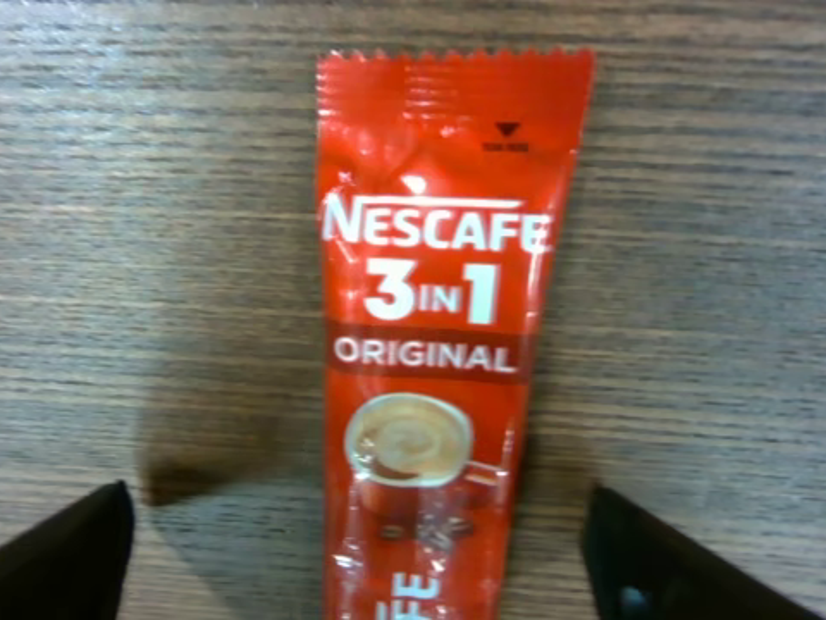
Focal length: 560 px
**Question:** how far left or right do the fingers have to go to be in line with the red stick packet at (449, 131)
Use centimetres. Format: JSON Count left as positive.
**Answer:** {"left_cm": -1.2}

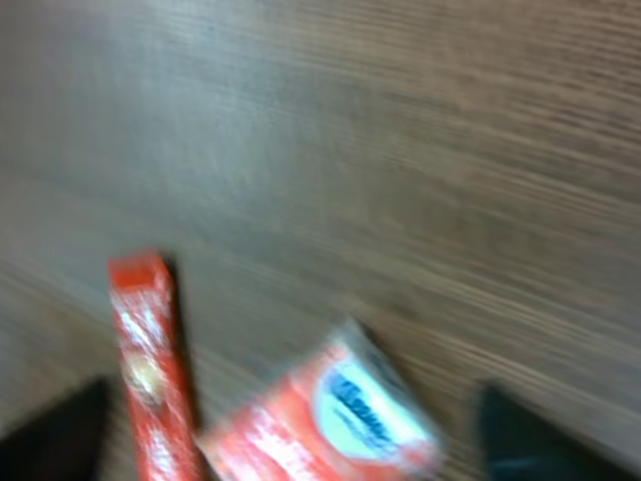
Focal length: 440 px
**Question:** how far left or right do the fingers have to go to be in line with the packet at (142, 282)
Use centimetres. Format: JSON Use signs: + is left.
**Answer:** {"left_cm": 6.8}

